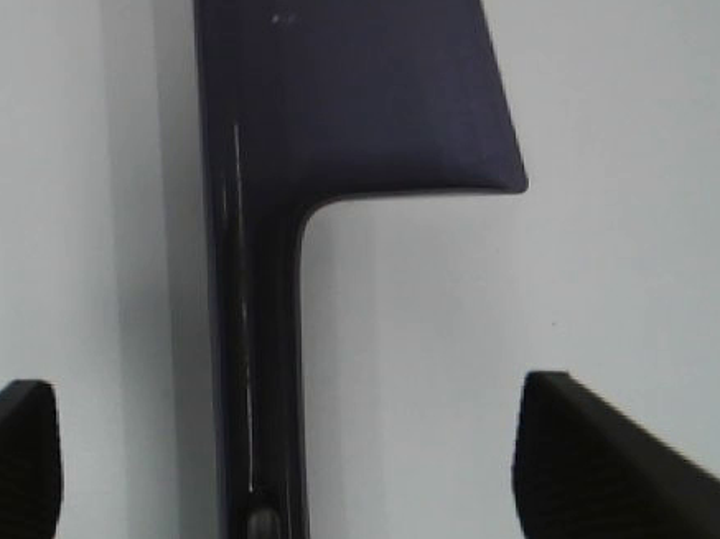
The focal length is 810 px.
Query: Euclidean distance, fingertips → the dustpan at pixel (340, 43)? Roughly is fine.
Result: 217 mm
